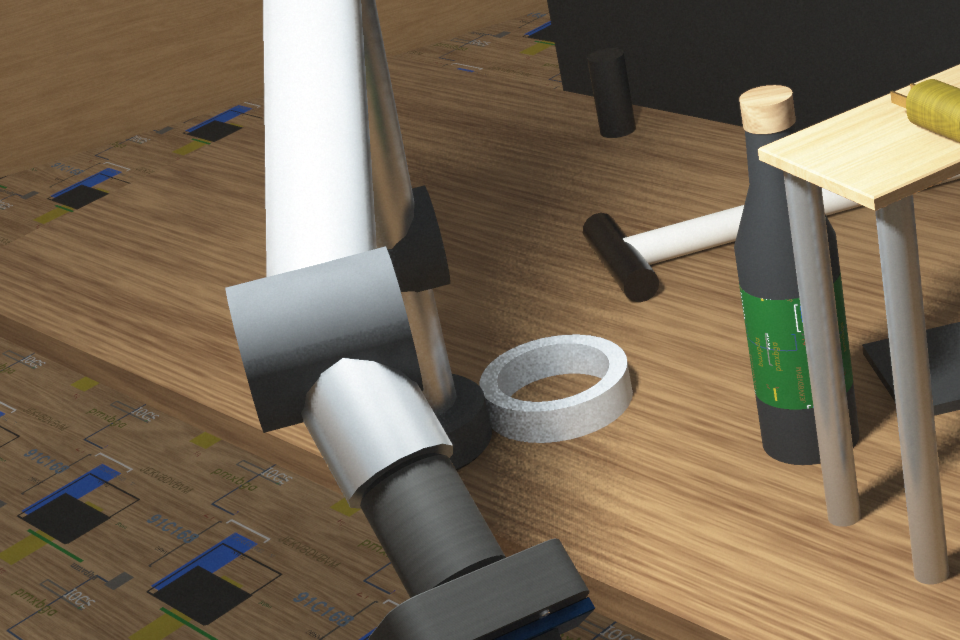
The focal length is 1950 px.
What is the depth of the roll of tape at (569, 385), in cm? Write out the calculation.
Actual size ≈ 9.6 cm
Endpoints: (486, 402), (629, 374)
Size in the image = √((629 − 486)² + (402 − 374)²) = 146 px
Depth = focal length × actual size ÷ size in the image = 1950 × 9.6 ÷ 146 = 128.2 cm
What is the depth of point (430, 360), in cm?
124.0
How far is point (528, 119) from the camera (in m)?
1.770
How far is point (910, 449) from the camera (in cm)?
102.6
